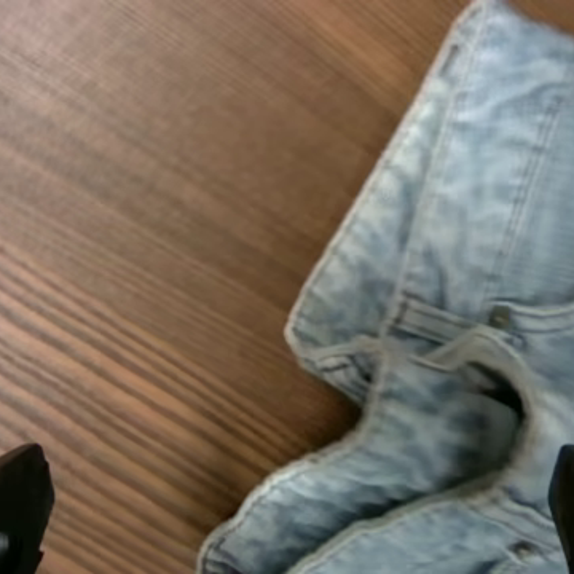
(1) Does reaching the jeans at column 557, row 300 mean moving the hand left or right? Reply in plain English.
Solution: The lateral correction needed for the jeans at column 557, row 300 is to the right.
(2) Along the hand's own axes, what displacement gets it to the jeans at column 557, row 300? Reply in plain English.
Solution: In the end effector's own frame, reaching the jeans at column 557, row 300 takes a move of 10.2 cm to the right, 2.4 cm down and 11.5 cm forward.
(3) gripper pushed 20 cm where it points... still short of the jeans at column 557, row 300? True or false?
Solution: false
